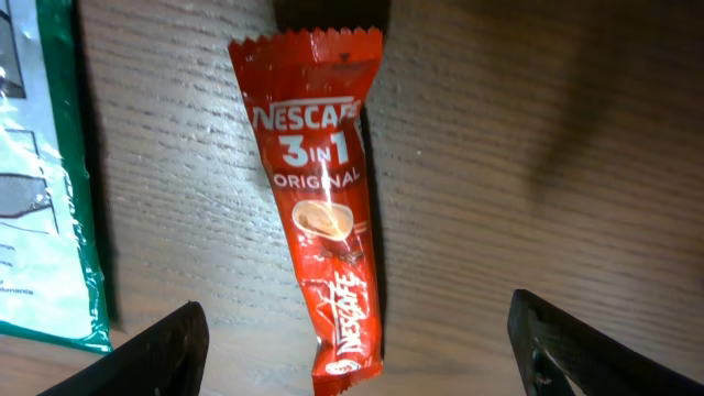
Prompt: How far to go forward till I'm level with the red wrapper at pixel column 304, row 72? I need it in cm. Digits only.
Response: 0.9

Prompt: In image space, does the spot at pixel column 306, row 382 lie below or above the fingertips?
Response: Below

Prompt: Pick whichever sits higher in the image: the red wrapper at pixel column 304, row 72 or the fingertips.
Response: The red wrapper at pixel column 304, row 72

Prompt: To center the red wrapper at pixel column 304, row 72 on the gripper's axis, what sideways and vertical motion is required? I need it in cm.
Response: 1.0 to the left, 6.3 up

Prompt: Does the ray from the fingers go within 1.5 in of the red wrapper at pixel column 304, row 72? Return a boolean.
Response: False

